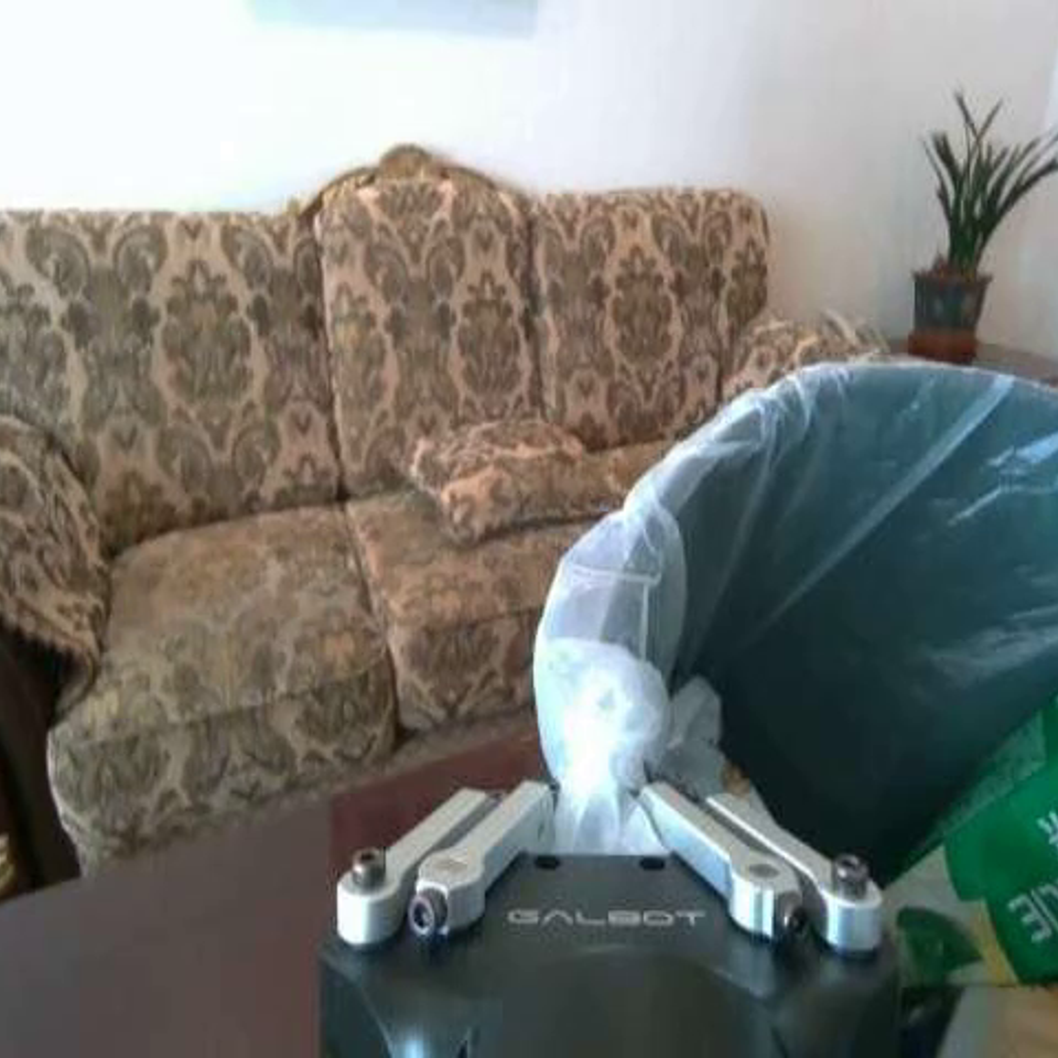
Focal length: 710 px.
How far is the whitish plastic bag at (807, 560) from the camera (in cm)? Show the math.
True span ≈ 15.9 cm
Edge pixels: (697, 434), (979, 758)
Apparent span = sqrt((979 - 697)^2 + (758 - 434)^2) = 430 px
Distance = focal length * true span / apparent span = 710 * 15.9 / 430 = 26.3 cm
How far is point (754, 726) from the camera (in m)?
0.314
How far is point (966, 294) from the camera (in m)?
2.540
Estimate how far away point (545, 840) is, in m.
0.186
